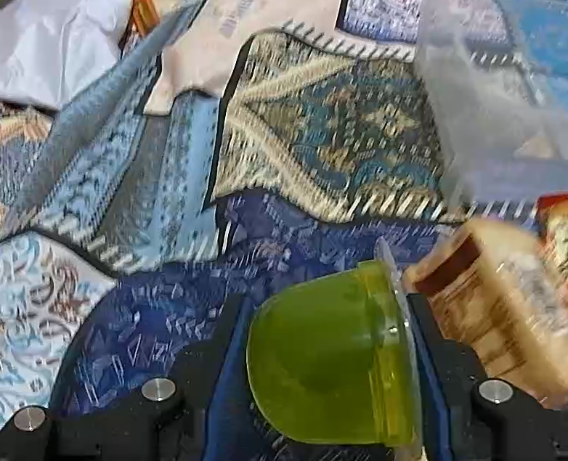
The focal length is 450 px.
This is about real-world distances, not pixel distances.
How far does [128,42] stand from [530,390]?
0.774 m

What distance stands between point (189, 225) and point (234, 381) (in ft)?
0.580

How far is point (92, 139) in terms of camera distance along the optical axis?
31.4 cm

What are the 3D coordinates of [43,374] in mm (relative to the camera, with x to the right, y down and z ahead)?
(-119, 72, 189)

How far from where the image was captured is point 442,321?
14.6cm

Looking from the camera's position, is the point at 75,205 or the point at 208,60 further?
the point at 208,60

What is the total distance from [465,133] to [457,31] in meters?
0.197

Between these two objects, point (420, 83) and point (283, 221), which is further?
point (420, 83)

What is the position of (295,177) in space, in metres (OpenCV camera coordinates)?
(0.006, -0.031, 0.257)

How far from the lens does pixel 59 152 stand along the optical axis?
0.950ft

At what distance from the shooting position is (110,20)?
2.154 feet

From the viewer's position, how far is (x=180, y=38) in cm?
39.1

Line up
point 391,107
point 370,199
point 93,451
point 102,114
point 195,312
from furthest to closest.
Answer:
1. point 102,114
2. point 391,107
3. point 370,199
4. point 195,312
5. point 93,451

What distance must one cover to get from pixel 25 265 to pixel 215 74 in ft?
0.619

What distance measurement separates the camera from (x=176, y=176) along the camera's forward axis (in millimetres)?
279

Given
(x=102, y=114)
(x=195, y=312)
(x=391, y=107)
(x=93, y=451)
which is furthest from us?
(x=102, y=114)

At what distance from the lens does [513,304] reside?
126mm

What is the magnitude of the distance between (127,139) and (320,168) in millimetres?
149

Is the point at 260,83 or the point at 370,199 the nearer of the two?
the point at 370,199

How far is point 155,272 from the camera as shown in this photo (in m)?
0.232

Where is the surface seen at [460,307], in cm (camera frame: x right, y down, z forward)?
(5.9, 2.7, 14.2)

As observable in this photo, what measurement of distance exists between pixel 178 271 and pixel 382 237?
0.108 metres

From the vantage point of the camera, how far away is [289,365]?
0.101 m
